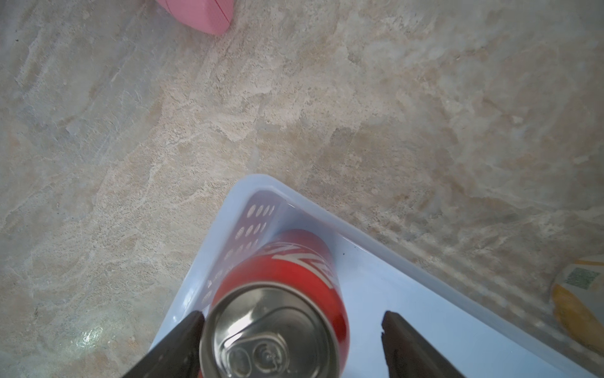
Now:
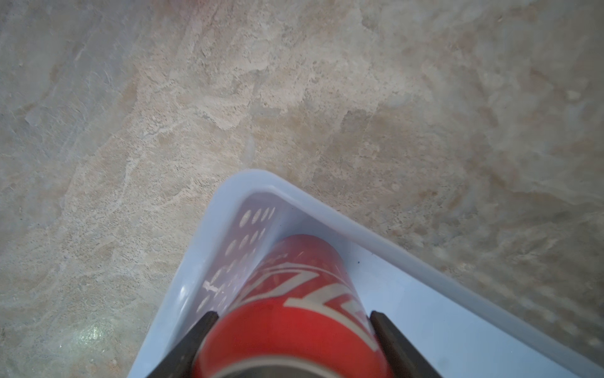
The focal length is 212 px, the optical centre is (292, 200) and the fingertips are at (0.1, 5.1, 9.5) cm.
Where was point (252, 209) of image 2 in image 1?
[256, 204]
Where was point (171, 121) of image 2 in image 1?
[190, 133]
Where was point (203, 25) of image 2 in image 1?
[218, 55]
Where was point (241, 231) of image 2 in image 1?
[247, 221]
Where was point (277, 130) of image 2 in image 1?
[278, 143]
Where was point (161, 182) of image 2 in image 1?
[179, 184]
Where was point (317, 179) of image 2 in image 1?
[310, 183]
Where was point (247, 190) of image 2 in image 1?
[252, 189]
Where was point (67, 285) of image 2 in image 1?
[95, 271]
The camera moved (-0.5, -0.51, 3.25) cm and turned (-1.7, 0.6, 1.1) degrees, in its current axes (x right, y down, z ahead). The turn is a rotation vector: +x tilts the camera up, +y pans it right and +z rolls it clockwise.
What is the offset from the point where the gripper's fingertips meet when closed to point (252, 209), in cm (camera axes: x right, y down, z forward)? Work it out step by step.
Same point in image 1: (256, 204)
Lens distortion: small
Without the rotation = (256, 204) rotated by (1.7, -0.6, -1.1) degrees = (254, 198)
Shift in y = 198 − 209 = -11 px
Pixels from centre = 198 − 200 = -2 px
Depth = (focal length × move down − pixels from centre × move ahead) ÷ shift = (212 × (-0.51) − (-2) × 3.25) ÷ (-11) = (-108.12 − (-6.5)) ÷ (-11) = -101.62 ÷ (-11) = 9.2 cm
Right of the camera = (x − centre x) × depth ÷ focal length = (252 − 292) × 9.2 ÷ 212 = -1.7 cm
Down from the camera = (y − centre y) × depth ÷ focal length = (209 − 200) × 9.2 ÷ 212 = 0.4 cm
From the fingertips = (right, down, depth) − fingertips = (-1.7, 0.4, 9.2) − (0.1, 5.1, 9.5) = (-1.8, -4.7, -0.3) cm
Between the fingers? no
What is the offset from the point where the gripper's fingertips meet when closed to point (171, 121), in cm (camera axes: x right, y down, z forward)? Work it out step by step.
Same point in image 1: (190, 133)
Lens distortion: small
Without the rotation = (190, 133) rotated by (1.7, -0.6, -1.1) degrees = (185, 128)
Shift in x = 185 − 171 = 14 px
Pixels from centre = 185 − 292 = -107 px
Depth = (focal length × move right − pixels from centre × move ahead) ÷ shift = (212 × (-0.5) − (-107) × 3.25) ÷ 14 = (-106 − (-347.75)) ÷ 14 = 241.75 ÷ 14 = 17.3 cm
Right of the camera ≈ -9.8 cm
Down from the camera ≈ -6.0 cm
From the fingertips = (right, down, depth) − fingertips = (-9.8, -6.0, 17.3) − (0.1, 5.1, 9.5) = (-9.9, -11.1, 7.8) cm
Between the fingers? no
